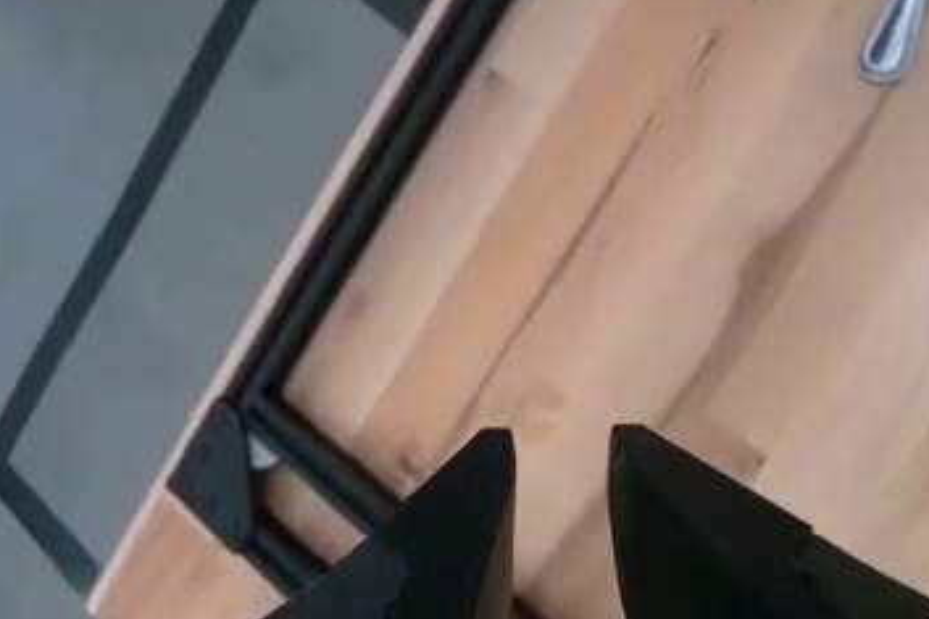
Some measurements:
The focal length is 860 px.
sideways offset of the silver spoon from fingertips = right by 7 in
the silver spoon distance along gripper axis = 11 in
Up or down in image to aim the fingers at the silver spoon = up
